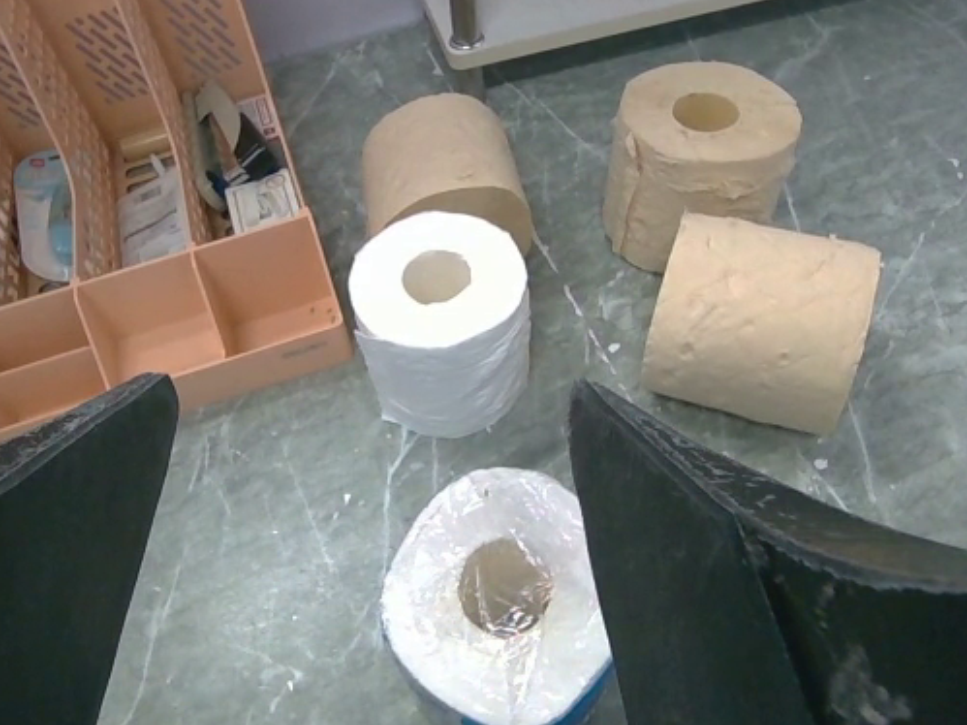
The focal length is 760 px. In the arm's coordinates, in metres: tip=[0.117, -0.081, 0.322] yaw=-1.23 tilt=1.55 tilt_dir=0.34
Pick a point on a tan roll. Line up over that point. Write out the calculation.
Tan roll: at (760, 322)
Going straight down, the gripper lands at: (464, 665)
Gap right in the picture: about 0.167 m
Gap up in the picture: about 0.171 m
Picture right, in the arm's axes = (cos(yaw), sin(yaw)) = (cos(-1.23), sin(-1.23)) = (0.334, -0.942)
Picture up, in the arm's axes = (-sin(yaw), cos(yaw)) = (0.942, 0.334)
Move = gap right * picture right + gap up * picture up = 0.167 * (0.334, -0.942) + 0.171 * (0.942, 0.334) = (0.217, -0.100) m
Goal = tip + move = (0.117, -0.081) + (0.217, -0.100) = (0.334, -0.181) m
Length of the move = sqrt(0.217^2 + (-0.100)^2) = 0.239 m
Lined up before moving (within 0.02 m)? 0.239 >= 0.02, so no
